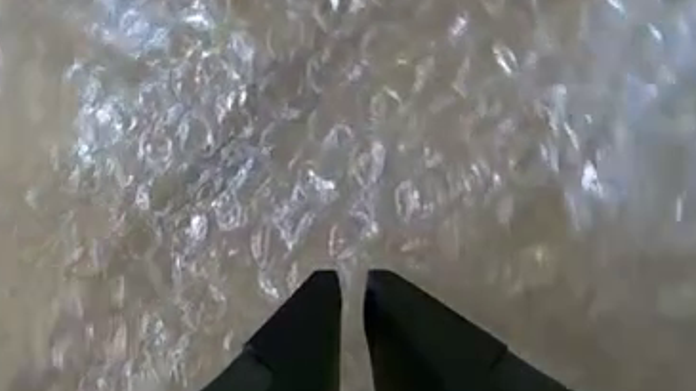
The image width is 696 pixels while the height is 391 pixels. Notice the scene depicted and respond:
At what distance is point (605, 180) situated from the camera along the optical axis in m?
0.120

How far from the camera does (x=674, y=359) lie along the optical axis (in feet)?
0.373

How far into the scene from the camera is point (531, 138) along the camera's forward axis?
122 millimetres

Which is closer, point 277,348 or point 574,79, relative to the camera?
point 277,348

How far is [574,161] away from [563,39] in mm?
26

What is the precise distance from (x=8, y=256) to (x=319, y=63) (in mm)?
76

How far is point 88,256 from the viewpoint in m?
0.124

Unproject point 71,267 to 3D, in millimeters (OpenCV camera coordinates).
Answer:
(-57, 15, 123)

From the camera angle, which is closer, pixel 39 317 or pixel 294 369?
pixel 294 369

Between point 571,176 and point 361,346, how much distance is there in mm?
51

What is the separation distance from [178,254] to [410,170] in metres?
0.049

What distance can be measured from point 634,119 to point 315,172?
0.062 meters

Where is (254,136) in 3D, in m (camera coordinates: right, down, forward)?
(-0.019, -0.012, 0.126)

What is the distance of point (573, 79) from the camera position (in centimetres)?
12.5

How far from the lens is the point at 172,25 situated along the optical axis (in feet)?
0.440

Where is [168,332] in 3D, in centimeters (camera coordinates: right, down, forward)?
(-3.6, 2.7, 12.0)

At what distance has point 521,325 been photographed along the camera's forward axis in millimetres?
114

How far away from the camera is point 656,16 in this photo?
0.419 feet

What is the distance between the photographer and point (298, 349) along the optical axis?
0.073 metres

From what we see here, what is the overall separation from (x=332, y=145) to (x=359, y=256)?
0.89 inches
